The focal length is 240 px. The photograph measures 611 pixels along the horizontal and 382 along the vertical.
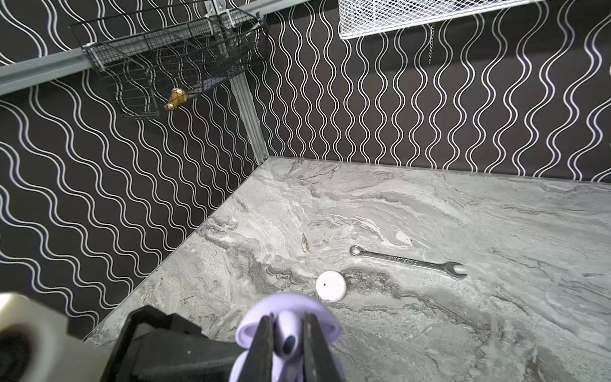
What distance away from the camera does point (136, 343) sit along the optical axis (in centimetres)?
12.2

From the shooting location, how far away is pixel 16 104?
0.338 metres

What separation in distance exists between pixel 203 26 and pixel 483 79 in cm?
65.3

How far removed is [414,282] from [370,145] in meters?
0.389

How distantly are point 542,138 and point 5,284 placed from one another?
99.8 centimetres

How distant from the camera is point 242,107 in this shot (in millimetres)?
769

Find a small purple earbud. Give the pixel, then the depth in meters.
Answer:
[288,337], 0.092 meters

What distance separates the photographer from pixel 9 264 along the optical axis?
0.350 m

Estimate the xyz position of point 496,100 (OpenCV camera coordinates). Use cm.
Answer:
(38.0, -17.0, 51.1)

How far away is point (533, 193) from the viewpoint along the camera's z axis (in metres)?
0.489

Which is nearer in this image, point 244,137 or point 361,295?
point 361,295

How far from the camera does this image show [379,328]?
0.346m

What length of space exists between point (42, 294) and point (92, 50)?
0.415 m

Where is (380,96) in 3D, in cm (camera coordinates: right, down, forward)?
(18.0, -21.9, 60.4)

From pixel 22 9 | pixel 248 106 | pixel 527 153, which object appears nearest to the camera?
pixel 22 9

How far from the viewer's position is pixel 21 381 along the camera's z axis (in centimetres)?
7.2

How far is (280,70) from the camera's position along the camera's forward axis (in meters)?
0.684

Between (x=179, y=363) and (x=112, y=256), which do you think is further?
(x=112, y=256)
